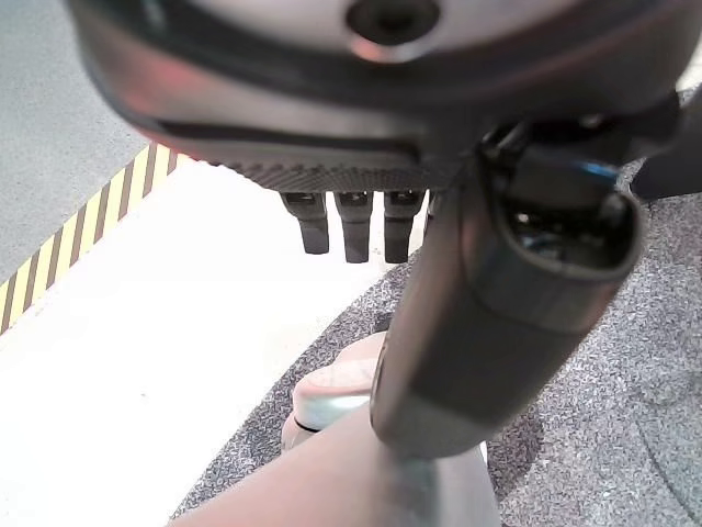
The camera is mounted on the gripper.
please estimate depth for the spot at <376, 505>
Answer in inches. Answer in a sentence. The camera's distance to the spot at <376, 505> comes out to 3.3in.
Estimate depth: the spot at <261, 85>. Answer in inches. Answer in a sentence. The distance between the lens and the spot at <261, 85> is 1.9in.
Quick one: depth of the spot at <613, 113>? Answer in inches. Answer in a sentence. From the look of it, the spot at <613, 113> is 1.8in from the camera.
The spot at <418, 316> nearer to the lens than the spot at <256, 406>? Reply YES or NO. YES
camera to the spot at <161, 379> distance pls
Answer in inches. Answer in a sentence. The range from the camera to the spot at <161, 379> is 20.2in.
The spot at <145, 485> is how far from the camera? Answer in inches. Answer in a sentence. The camera's distance to the spot at <145, 485> comes out to 19.3in.
